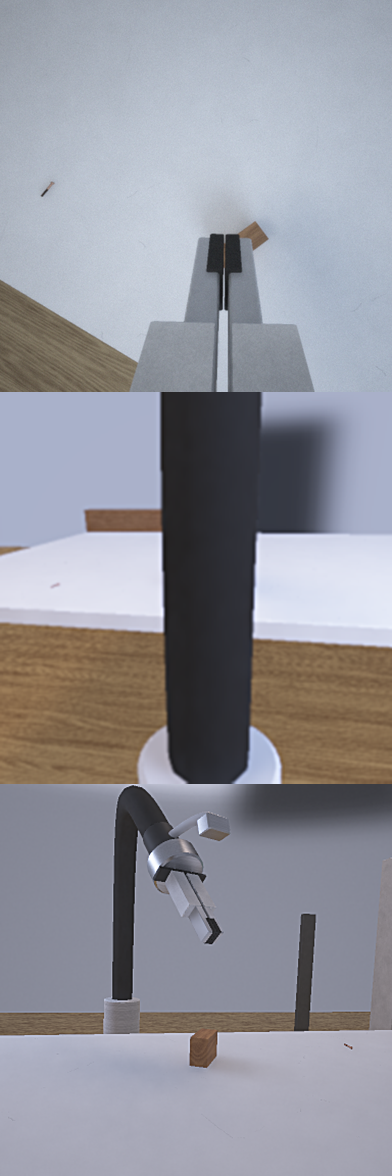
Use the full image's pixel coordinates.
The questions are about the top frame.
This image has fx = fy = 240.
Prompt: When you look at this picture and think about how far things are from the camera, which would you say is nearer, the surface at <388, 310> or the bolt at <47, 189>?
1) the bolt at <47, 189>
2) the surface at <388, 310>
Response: 2)

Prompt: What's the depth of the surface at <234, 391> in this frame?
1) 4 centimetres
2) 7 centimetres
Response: 2)

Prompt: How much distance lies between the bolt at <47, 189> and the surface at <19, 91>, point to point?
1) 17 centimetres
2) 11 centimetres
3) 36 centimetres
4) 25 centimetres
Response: 1)

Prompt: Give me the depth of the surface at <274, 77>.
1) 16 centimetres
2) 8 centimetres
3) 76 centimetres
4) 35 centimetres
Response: 4)

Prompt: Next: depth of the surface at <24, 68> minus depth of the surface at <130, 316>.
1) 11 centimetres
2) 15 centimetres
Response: 1)

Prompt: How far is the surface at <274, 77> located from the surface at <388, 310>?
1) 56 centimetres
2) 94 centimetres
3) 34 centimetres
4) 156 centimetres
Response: 3)

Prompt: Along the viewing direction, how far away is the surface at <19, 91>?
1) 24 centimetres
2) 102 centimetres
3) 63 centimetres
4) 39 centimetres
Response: 4)

